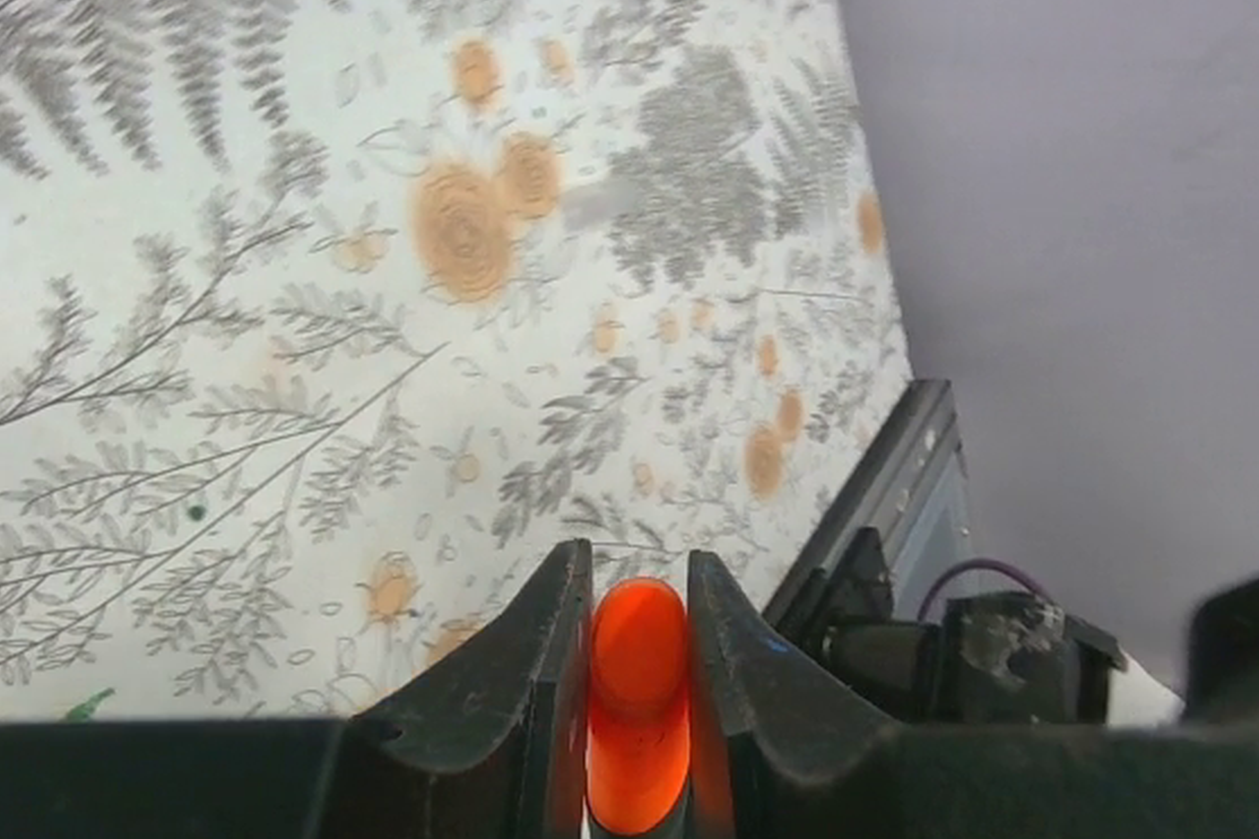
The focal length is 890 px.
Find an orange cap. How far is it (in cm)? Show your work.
Pixel: (643, 627)
Edge pixels: (638, 580), (638, 833)
Size in pixels = 833 - 580 = 253 px
Real size: about 4.0 cm
Depth = focal length * real size / size in pixels = 890 * 4.0 / 253 = 14.1 cm
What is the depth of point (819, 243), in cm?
51.8
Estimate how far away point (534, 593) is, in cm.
11.8
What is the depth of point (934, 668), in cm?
45.2
